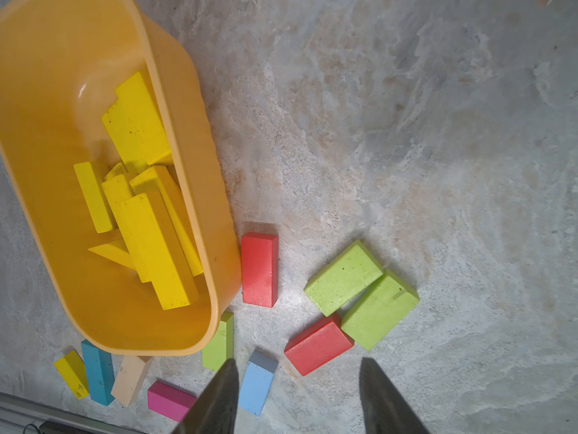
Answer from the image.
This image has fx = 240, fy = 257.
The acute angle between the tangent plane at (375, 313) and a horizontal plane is 1 deg.
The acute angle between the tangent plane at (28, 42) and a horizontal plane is 83 deg.
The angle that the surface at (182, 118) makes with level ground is 79 deg.
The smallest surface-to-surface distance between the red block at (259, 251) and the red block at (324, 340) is 1.3 in.
